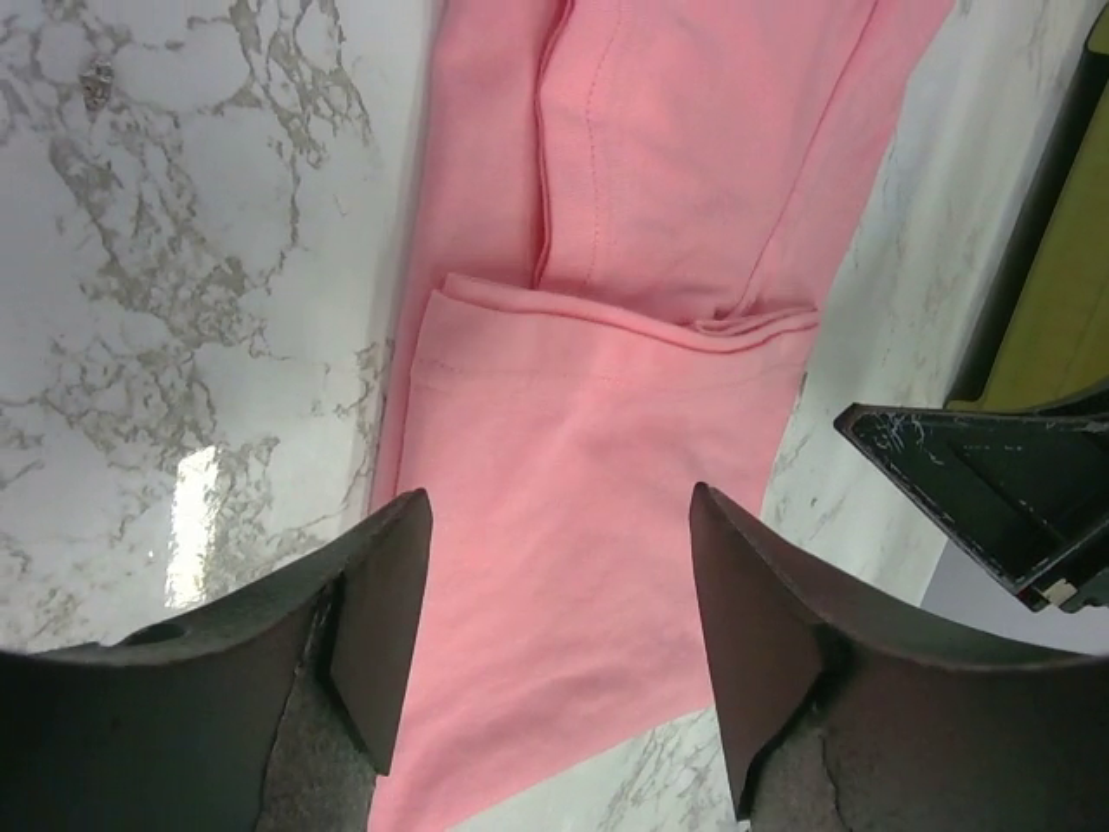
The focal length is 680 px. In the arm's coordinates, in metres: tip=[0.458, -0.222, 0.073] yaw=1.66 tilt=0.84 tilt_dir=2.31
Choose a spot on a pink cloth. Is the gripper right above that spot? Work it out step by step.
Pink cloth: at (648, 169)
Going straight down, the gripper lands at: (439, 435)
Gap right in the picture ≈ 0.073 m
Gap up in the picture ≈ 0.065 m
Picture right, in the arm's axes = (cos(yaw), sin(yaw)) = (cos(1.66), sin(1.66)) = (-0.089, 0.996)
Picture up, in the arm's axes = (-sin(yaw), cos(yaw)) = (-0.996, -0.089)
Move = gap right · picture right + gap up · picture up = 0.073 · (-0.089, 0.996) + 0.065 · (-0.996, -0.089) = (-0.071, 0.067) m
Target = tip + move = (0.458, -0.222) + (-0.071, 0.067) = (0.387, -0.155) m
Distance to move = √((-0.071)² + 0.067²) = 0.098 m
Lined up (within 0.02 m)? 0.098 ≥ 0.02, so no
